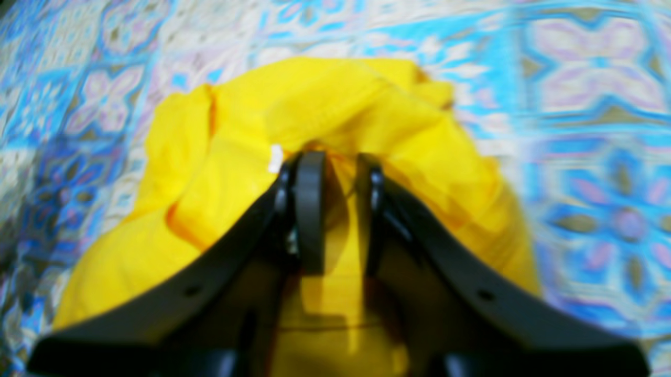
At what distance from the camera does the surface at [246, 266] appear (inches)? 2.7 inches
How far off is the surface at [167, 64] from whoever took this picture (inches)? 9.7 inches
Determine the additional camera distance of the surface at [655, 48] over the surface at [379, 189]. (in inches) 2.2 inches
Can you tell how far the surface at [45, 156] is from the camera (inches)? 10.0 inches
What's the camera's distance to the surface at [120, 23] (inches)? 11.0 inches
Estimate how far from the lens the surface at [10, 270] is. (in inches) 8.9 inches
